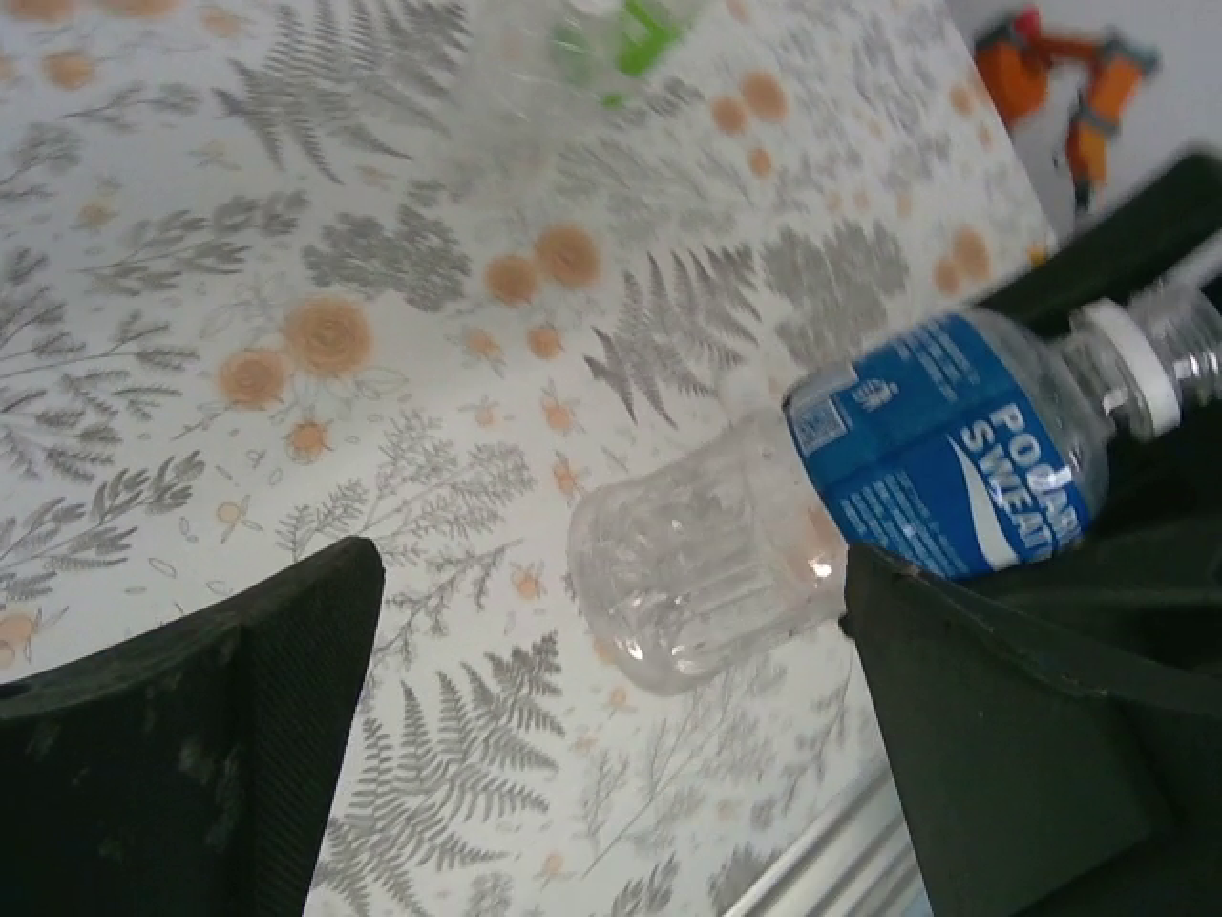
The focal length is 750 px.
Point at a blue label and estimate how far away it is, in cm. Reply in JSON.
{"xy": [930, 459], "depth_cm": 15.9}
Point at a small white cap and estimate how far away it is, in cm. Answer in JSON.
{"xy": [1110, 319], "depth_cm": 17.0}
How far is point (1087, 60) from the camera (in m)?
0.652
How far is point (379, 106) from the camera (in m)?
0.404
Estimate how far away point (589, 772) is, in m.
0.397
